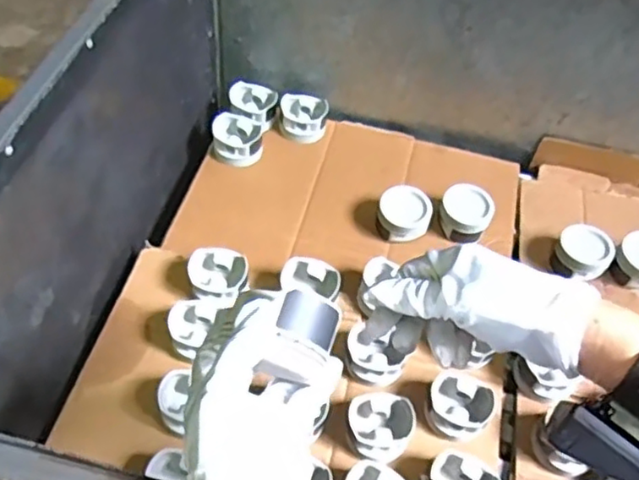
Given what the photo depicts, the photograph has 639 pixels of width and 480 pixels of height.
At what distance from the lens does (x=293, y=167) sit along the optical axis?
1.006 meters

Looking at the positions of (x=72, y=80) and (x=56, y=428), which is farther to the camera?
(x=56, y=428)

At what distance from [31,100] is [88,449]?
0.389 meters

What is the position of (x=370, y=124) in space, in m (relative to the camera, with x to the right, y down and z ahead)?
(0.086, -0.195, 1.082)

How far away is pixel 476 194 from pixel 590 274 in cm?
19.1

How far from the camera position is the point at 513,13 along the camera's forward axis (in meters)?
0.871

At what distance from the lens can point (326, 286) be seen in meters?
0.844

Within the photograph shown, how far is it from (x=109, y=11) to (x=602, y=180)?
2.552ft

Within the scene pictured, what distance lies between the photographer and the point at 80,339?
0.805m

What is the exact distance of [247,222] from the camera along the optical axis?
939mm

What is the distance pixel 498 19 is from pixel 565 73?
0.439 feet

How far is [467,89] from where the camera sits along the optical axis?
3.261 ft

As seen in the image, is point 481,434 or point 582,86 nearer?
point 481,434

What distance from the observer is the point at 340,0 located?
92.4cm

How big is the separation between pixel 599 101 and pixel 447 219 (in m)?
0.295

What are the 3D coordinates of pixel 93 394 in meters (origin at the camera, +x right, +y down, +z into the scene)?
(-0.271, 0.185, 0.769)

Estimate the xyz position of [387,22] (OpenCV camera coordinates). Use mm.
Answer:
(99, -316, 931)

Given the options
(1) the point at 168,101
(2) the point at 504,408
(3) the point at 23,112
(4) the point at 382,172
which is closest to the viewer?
(3) the point at 23,112

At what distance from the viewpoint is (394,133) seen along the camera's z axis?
106.2cm

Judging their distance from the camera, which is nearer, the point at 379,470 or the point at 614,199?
the point at 379,470

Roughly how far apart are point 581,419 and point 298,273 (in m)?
0.506

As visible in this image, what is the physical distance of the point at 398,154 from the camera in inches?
40.58

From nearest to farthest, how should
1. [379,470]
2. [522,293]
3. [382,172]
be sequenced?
[522,293] → [379,470] → [382,172]
